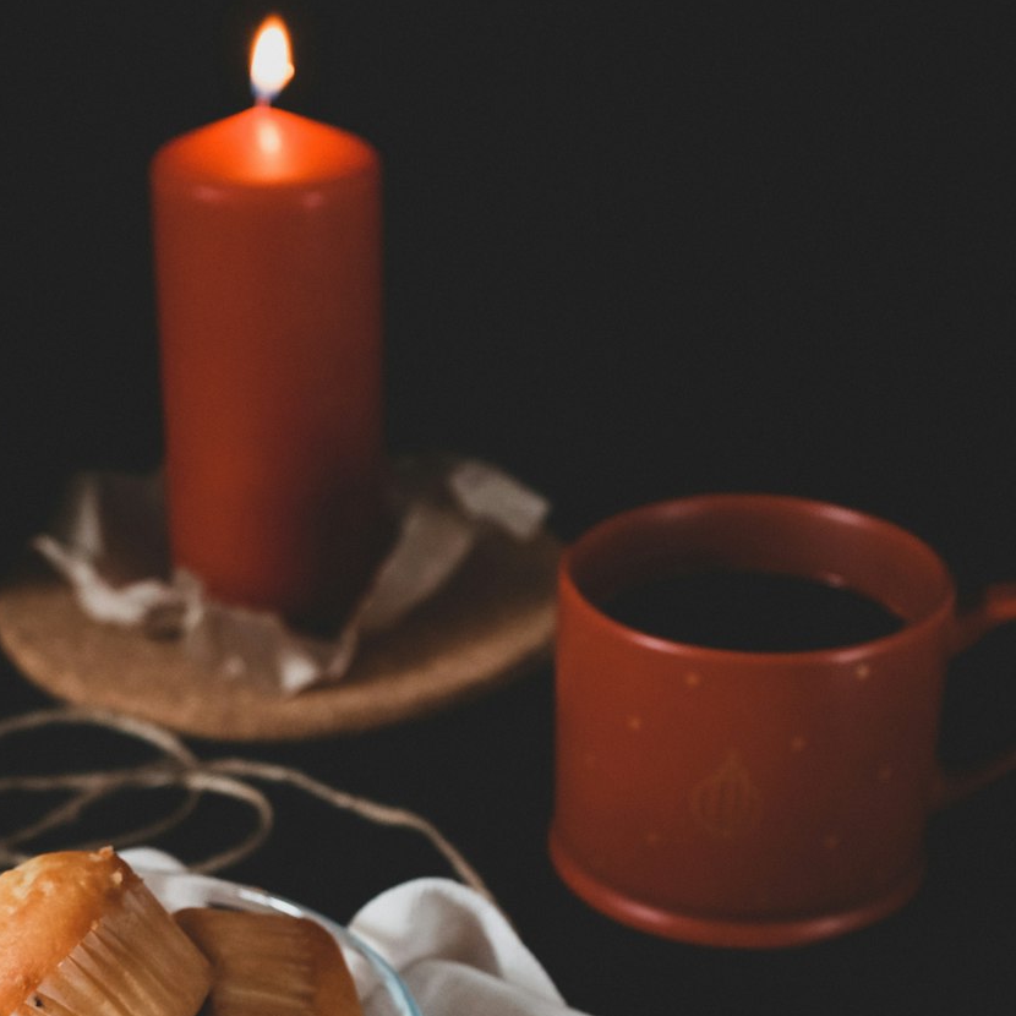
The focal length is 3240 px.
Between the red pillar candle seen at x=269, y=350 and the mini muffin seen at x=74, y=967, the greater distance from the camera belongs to the red pillar candle.
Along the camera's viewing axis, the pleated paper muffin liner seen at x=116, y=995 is 0.59 meters out.
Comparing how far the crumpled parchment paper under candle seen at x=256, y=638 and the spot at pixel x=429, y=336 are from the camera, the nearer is the crumpled parchment paper under candle seen at x=256, y=638.
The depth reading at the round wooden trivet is 0.80 meters.
